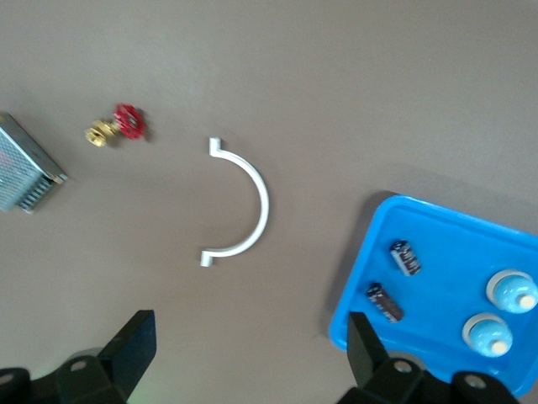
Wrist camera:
Would a 800 mm advance along the gripper axis leave the fingertips short of the level of the tray at [445, 277]? Yes or no?
no
Which sideways direction is toward the capacitors for the gripper, left or right?
right
State whether the tray at [445, 277] appears to the left or right of the gripper in the photo.
right
